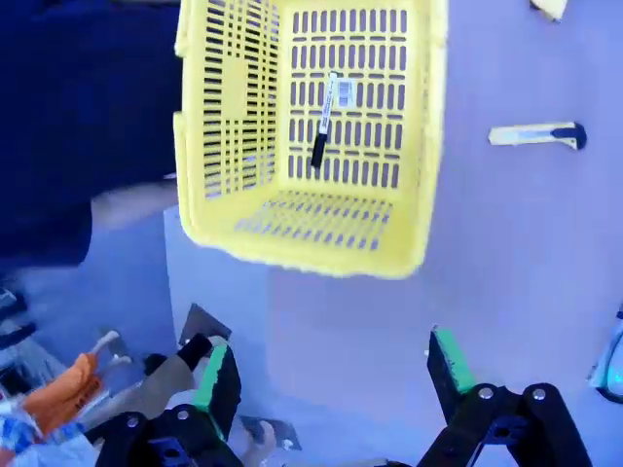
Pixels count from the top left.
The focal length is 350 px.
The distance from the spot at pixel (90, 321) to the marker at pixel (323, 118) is 274.4 centimetres.
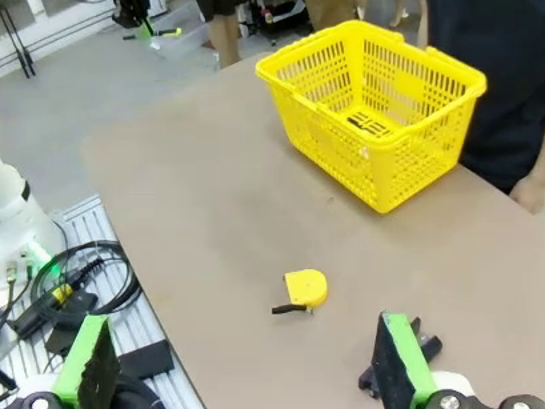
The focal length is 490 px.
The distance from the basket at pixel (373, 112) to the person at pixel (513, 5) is 42.0 centimetres.
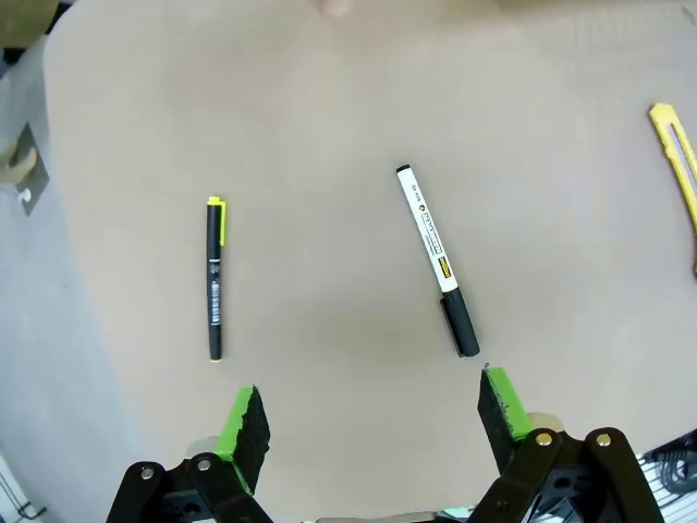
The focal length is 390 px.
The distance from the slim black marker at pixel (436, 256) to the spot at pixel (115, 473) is 201.8 centimetres.
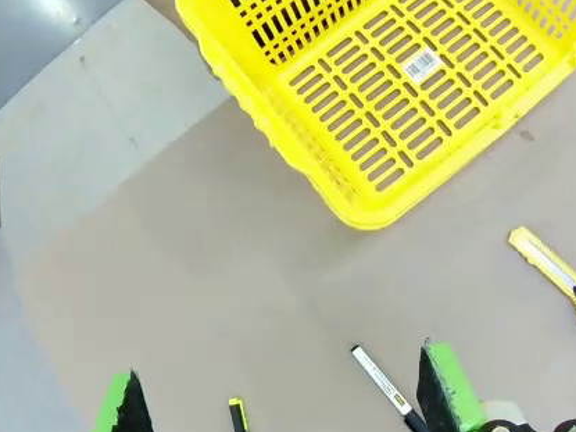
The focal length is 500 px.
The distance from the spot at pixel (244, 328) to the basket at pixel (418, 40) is 37.4 centimetres.
